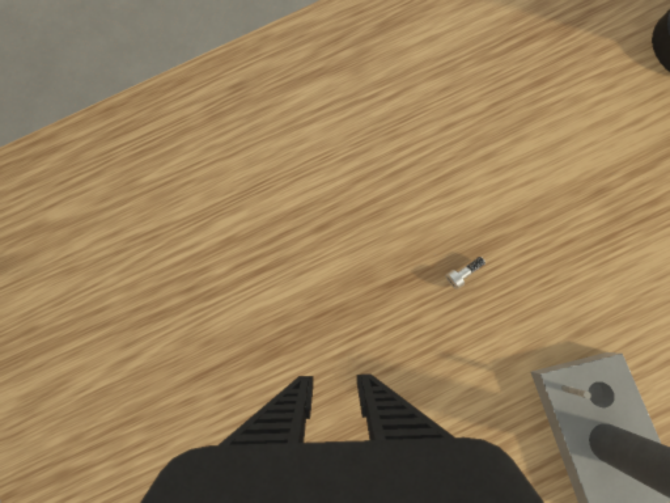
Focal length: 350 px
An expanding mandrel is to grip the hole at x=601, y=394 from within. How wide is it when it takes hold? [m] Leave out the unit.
0.017
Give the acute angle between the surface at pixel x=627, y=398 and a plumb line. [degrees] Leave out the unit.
90
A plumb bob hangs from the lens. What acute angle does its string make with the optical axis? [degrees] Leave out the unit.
14
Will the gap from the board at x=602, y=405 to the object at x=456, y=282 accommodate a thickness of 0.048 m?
Yes.
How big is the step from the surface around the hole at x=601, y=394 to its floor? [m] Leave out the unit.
0.011
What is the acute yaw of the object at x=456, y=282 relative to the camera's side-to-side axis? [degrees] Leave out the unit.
34
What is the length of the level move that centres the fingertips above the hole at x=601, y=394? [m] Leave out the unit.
0.181
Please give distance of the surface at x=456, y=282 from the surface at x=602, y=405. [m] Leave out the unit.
0.131
